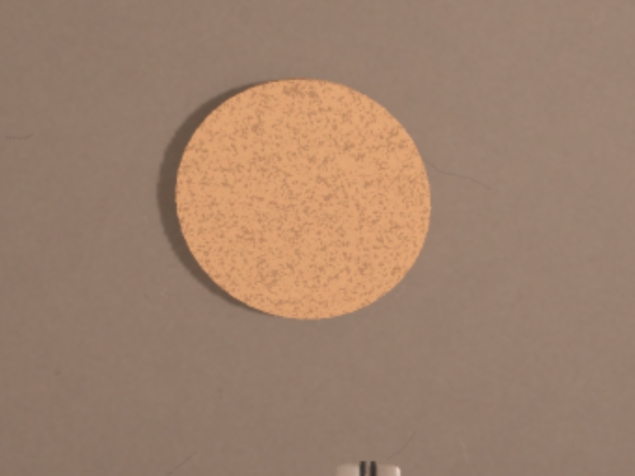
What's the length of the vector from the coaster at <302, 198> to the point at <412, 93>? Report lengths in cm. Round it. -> 5 cm
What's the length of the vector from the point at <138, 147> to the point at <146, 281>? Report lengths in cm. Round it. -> 5 cm
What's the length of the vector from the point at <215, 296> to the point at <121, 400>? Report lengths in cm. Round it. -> 6 cm
